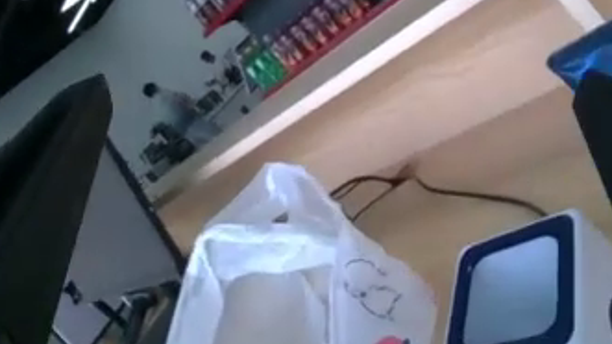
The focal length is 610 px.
In camera coordinates, the spot at (261,291) has a depth of 62 centimetres.
In this image, the depth of the spot at (455,139) is roughly 73 centimetres.
The distance from the camera to the spot at (429,306) is 50 centimetres.
Measured from the camera, the farther of the spot at (23,298) and the spot at (553,265) is the spot at (553,265).
The image puts the spot at (85,128) at a depth of 11 centimetres.
